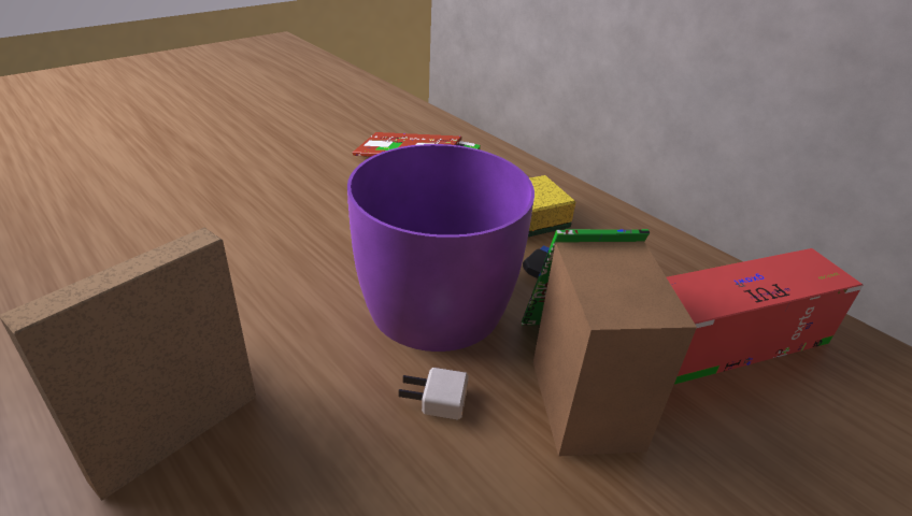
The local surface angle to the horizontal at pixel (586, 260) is 0°.
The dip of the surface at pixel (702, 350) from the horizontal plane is 90°.
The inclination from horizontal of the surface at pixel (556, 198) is 1°.
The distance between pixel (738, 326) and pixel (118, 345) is 38.6 centimetres.
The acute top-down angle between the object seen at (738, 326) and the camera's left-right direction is 20°.
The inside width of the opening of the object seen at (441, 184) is 12.8 centimetres.
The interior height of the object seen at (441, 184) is 10.4 centimetres.
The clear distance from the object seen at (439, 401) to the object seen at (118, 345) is 9.6 centimetres.
